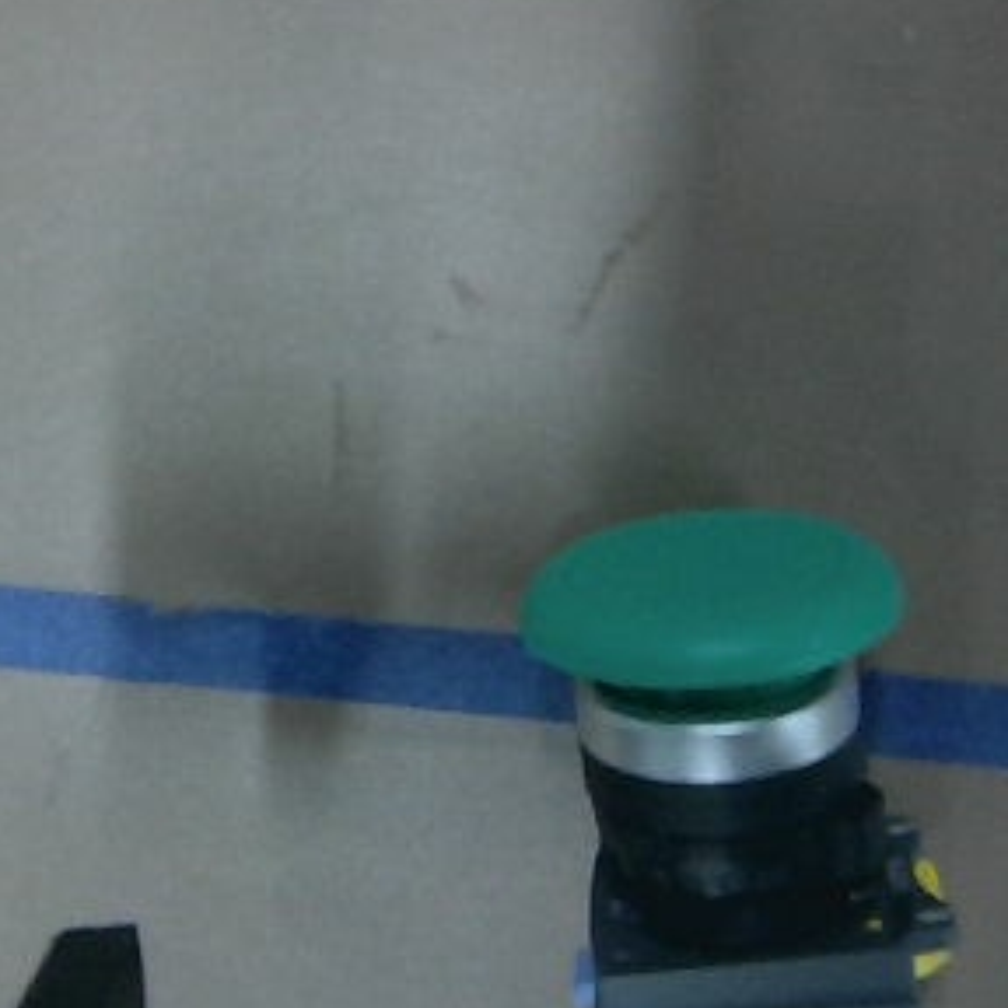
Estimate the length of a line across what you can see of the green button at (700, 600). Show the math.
Physical span: about 4.0 cm
Edges: (526, 600), (901, 600)
Apparent span = 901 - 526 = 375 px
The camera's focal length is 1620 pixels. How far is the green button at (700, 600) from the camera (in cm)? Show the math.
Depth = focal length * physical span / apparent span = 1620 * 4.0 / 375 = 17.3 cm
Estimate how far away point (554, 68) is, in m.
0.18
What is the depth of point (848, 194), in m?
0.18
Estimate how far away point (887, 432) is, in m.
0.18
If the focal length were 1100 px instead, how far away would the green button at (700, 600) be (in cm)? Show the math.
Depth = focal length * physical span / apparent span = 1100 * 4.0 / 375 = 11.7 cm
